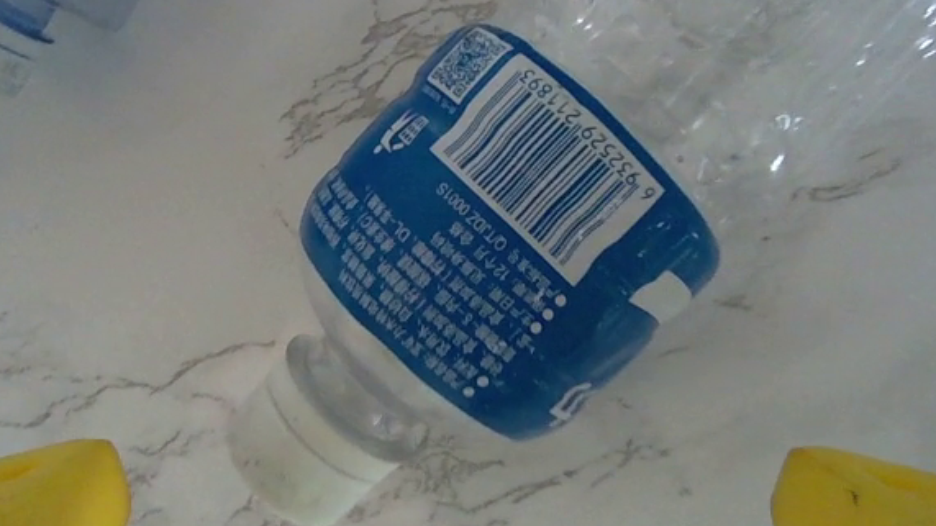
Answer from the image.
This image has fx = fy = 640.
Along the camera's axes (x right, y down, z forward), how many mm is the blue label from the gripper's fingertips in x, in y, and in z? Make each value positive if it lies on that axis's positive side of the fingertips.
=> (9, -34, -5)
